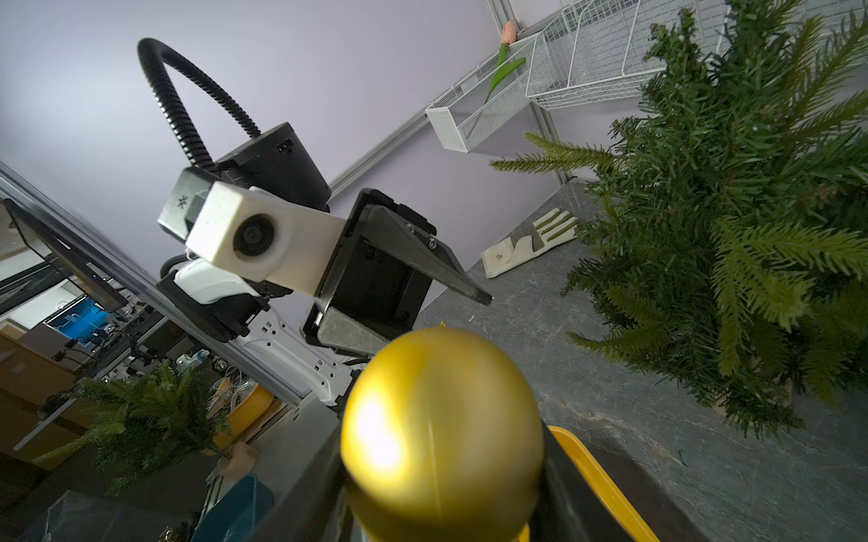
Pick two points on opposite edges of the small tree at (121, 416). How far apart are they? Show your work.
True size ≈ 19.6 cm
Edge pixels: (109, 382), (145, 478)
Apparent size = √((145 - 109)² + (478 - 382)²) = 103 px
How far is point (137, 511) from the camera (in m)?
0.905
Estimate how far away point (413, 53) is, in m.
0.718
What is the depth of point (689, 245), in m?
0.240
